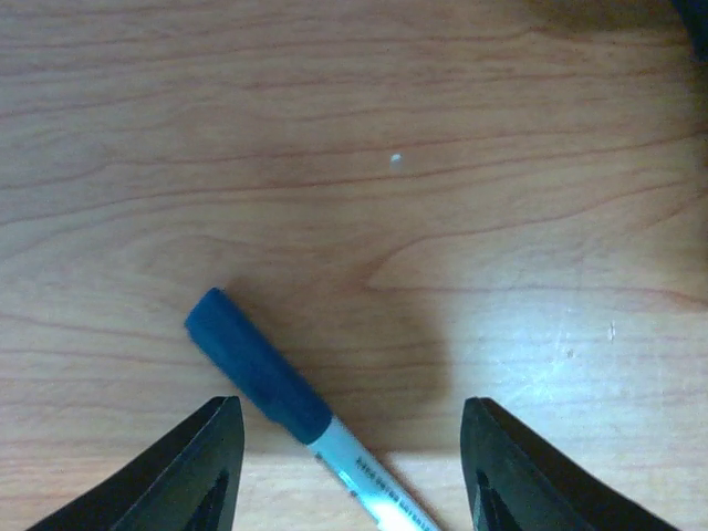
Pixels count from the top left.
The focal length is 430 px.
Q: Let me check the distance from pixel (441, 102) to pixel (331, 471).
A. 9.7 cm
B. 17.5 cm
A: A
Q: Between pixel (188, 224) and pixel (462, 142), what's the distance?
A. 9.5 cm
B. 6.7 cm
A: B
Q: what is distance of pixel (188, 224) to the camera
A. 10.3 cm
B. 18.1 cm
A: A
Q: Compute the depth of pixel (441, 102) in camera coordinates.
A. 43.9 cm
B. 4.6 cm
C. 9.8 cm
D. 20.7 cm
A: C
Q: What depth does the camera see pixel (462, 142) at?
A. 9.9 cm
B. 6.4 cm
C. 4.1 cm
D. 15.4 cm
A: A
